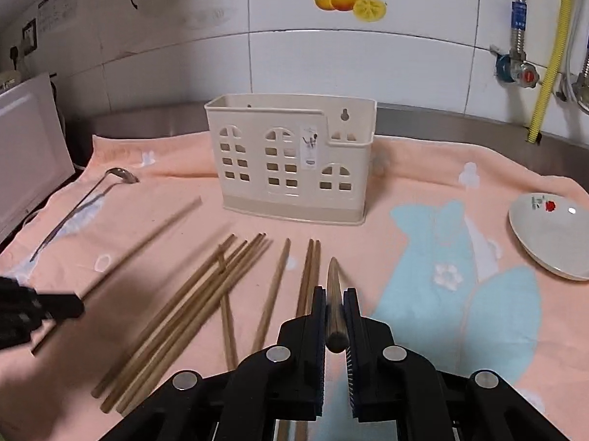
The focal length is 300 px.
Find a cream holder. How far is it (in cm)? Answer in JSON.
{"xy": [290, 163], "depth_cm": 32.7}
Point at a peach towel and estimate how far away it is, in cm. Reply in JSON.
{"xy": [551, 329], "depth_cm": 23.3}
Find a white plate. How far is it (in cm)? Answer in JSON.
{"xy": [560, 241], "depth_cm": 33.2}
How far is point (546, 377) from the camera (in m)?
0.192
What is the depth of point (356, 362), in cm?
8.0
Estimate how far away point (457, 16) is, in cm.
31.8
